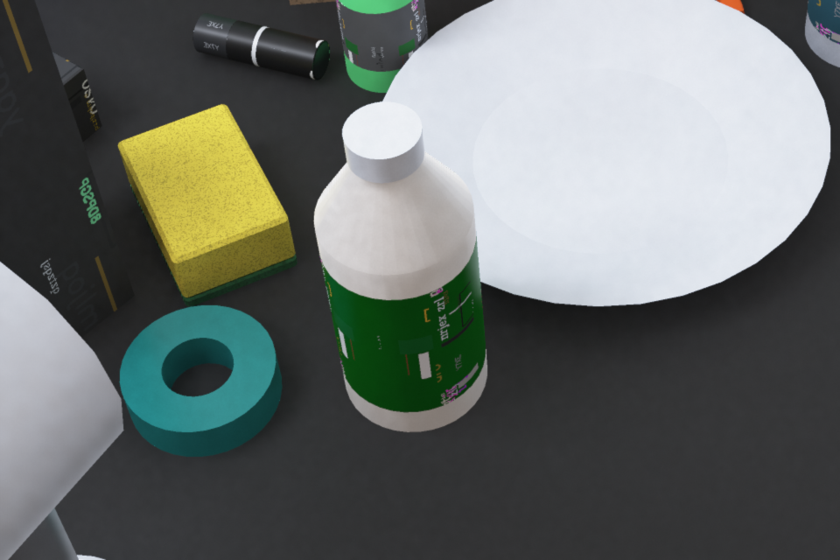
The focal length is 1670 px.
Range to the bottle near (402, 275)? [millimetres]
641 millimeters.

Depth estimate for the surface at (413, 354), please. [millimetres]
680 millimeters.

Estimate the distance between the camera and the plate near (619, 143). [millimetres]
816 millimeters.

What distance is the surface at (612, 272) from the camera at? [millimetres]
757 millimeters.

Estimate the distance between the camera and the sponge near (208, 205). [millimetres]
771 millimeters.

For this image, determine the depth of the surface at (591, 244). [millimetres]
777 millimeters.

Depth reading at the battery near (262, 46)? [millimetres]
861 millimeters.

